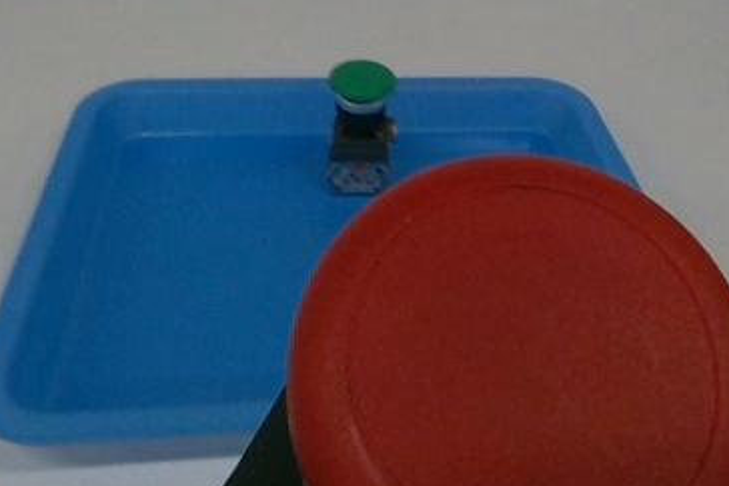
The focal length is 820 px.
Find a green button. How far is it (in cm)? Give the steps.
Location: (361, 81)
Edge pixels: (329, 82), (395, 82)
Span in pixels = 395 - 329 = 66 px
Physical span ~ 3.6 cm
Distance from the camera = focal length * physical span / span in pixels = 820 * 3.6 / 66 = 44.7 cm
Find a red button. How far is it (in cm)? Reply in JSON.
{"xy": [525, 399], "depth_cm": 6.3}
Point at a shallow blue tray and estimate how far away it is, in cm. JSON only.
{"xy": [187, 219], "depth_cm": 45.4}
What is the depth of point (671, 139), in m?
0.567
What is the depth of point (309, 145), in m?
0.518
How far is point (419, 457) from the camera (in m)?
0.061
